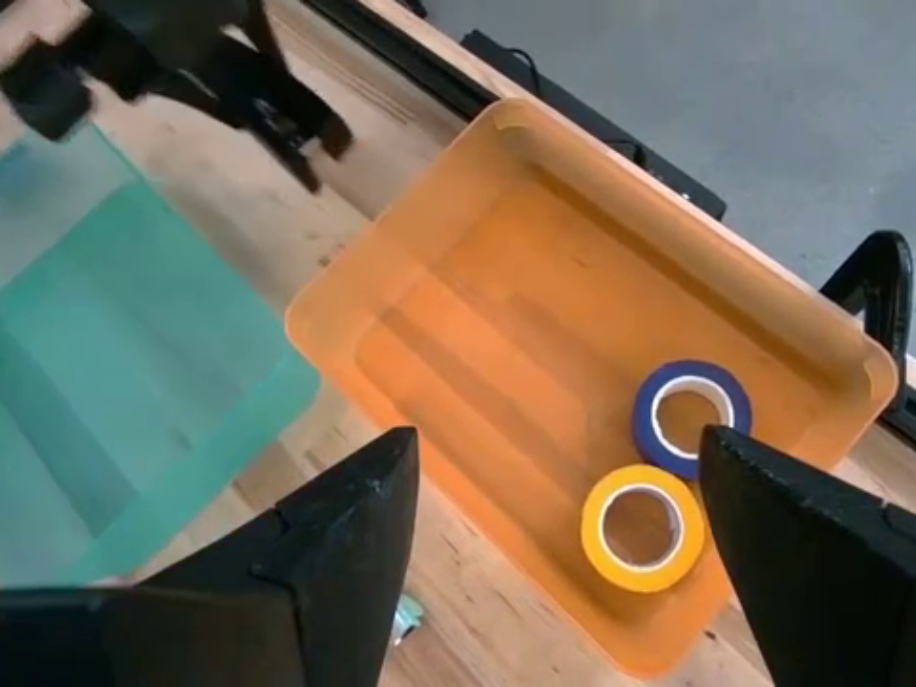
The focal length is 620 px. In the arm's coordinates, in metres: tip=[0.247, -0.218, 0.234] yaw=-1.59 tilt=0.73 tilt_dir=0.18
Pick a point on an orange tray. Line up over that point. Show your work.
Orange tray: pixel (518, 287)
Spot straight below the gripper: (603, 531)
Error right in the picture: about -0.047 m
Error up in the picture: about 0.146 m
Picture right, in the arm's axes = (cos(yaw), sin(yaw)) = (cos(-1.59), sin(-1.59)) = (-0.019, -1.000)
Picture up, in the arm's axes = (-sin(yaw), cos(yaw)) = (1.000, -0.019)
Move = error right * picture right + error up * picture up = -0.047 * (-0.019, -1.000) + 0.146 * (1.000, -0.019) = (0.147, 0.044) m
New position = tip + move = (0.247, -0.218) + (0.147, 0.044) = (0.394, -0.174) m
Length of the move = sqrt(0.147^2 + 0.044^2) = 0.153 m
Lined up before moving (within 0.02 m)? 0.153 >= 0.02, so no
